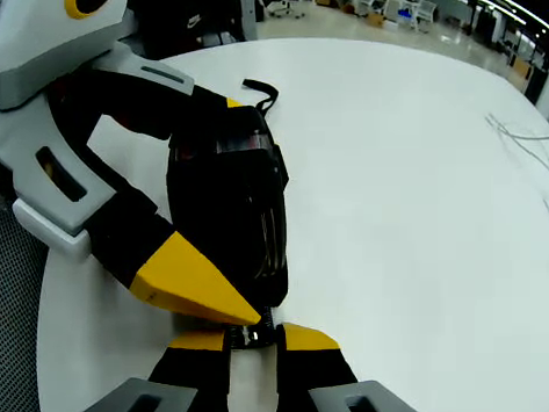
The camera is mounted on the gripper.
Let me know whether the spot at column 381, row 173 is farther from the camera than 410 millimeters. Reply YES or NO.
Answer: NO
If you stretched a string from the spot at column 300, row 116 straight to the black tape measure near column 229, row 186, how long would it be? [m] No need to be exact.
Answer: 0.19
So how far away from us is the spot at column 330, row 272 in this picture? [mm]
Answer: 148
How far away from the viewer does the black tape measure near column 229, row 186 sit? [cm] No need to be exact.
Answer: 8
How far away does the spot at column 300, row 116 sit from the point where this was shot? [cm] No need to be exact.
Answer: 24
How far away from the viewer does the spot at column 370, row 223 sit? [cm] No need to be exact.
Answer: 17
